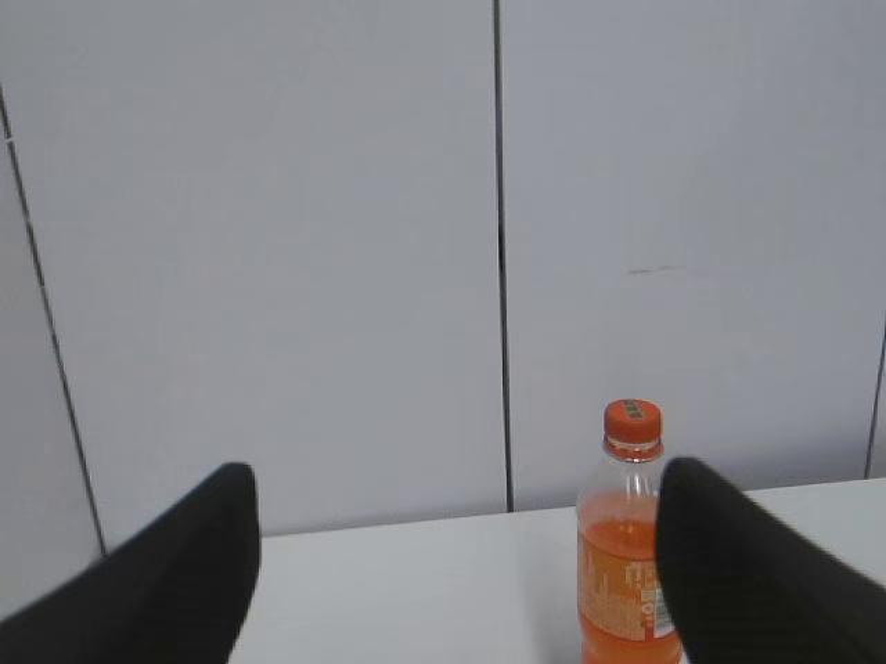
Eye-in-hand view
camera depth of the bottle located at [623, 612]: 36.9 centimeters
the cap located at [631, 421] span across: 2.8 centimeters
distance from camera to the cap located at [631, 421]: 35.7 centimeters
